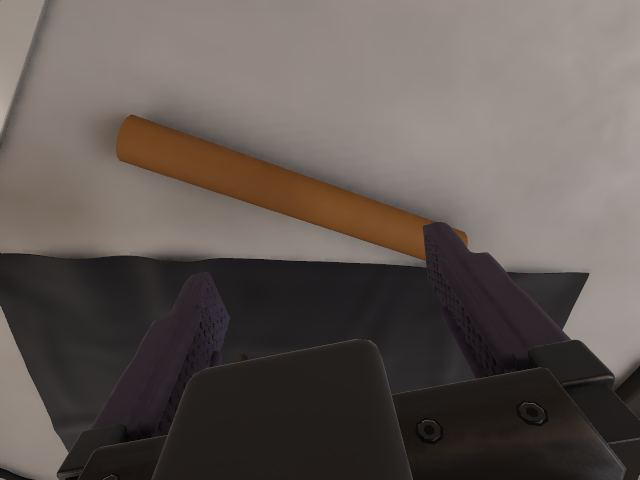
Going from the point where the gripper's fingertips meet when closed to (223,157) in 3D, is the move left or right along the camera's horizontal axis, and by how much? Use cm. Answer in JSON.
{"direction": "left", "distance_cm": 5.6}

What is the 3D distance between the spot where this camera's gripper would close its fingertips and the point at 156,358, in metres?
0.074

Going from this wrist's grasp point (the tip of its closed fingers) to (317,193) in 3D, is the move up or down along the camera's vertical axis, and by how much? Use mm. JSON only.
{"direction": "up", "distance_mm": 44}

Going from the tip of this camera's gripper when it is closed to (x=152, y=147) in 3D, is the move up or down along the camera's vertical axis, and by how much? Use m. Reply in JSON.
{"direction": "up", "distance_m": 0.067}

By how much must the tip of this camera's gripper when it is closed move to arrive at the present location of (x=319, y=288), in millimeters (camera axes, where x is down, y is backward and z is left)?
(22, -113, 1)

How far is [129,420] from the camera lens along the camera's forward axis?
0.091m

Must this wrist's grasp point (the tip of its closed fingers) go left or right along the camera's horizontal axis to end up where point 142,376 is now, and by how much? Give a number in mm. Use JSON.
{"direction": "left", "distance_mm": 53}

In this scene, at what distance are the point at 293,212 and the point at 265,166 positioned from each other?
0.105 feet

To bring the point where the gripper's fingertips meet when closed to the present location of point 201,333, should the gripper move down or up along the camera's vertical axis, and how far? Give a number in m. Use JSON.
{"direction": "down", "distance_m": 0.020}

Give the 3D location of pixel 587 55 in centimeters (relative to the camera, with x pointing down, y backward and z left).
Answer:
(-10.7, -20.2, -15.6)

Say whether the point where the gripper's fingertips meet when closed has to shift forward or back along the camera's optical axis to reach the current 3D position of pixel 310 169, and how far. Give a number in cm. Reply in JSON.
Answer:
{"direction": "forward", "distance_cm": 7.0}

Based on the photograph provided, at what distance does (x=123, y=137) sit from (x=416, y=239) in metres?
0.181

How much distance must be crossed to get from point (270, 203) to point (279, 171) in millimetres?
20

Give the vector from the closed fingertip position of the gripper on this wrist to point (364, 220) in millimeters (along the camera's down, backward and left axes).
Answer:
(-28, -58, -27)

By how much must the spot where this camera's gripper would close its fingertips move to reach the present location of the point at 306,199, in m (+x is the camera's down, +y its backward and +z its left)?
(-0.040, -0.051, 0.008)

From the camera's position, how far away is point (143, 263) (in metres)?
0.252

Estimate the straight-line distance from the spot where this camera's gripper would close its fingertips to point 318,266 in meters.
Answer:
0.103

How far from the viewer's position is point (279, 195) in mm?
206

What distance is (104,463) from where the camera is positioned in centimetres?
7.0

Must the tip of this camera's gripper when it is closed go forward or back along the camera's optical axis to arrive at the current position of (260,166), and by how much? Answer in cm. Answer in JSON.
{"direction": "forward", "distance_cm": 4.8}
